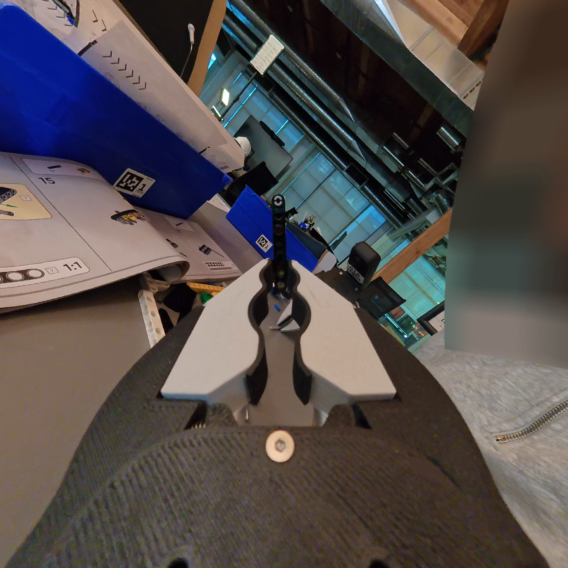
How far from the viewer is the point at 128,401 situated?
62mm

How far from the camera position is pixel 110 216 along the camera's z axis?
18.8 cm

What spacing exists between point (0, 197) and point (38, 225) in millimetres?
26

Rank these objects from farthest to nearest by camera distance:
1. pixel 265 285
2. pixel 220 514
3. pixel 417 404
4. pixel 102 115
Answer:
1. pixel 102 115
2. pixel 265 285
3. pixel 417 404
4. pixel 220 514

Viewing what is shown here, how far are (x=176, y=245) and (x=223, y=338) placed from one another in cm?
24.8

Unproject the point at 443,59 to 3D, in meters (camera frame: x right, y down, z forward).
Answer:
(1.419, -1.998, 2.122)

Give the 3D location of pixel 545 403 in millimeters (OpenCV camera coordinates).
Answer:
(235, 108, 215)

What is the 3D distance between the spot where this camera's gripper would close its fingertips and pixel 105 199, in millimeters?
164

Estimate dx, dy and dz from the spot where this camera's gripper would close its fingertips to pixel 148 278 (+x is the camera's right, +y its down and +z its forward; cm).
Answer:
(-11.6, 1.0, 5.0)

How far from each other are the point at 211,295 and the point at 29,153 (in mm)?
182

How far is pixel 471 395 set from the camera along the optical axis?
0.874 ft

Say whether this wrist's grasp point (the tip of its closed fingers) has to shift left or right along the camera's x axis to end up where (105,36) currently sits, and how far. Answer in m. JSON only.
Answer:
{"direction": "left", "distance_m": 0.118}

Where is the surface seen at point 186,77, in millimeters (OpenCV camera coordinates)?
(-166, -351, 405)

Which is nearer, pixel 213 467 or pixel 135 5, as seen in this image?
pixel 213 467

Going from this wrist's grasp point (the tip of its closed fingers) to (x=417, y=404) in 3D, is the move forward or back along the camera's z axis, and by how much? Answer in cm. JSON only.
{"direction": "back", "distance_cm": 9.1}

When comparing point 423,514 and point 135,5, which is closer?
point 423,514

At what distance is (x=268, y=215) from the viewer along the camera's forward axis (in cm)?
62.3

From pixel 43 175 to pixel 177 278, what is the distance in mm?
117

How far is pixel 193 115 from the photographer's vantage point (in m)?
0.24

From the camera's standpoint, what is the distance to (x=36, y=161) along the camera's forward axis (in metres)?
0.18

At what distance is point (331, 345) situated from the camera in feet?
0.26

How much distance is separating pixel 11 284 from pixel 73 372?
55 millimetres

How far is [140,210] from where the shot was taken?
0.29 m

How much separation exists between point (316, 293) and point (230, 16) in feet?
23.37

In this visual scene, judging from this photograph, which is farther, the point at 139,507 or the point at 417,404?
the point at 417,404

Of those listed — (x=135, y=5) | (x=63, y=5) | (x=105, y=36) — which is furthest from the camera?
(x=135, y=5)

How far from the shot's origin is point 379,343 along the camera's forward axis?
7.9 centimetres
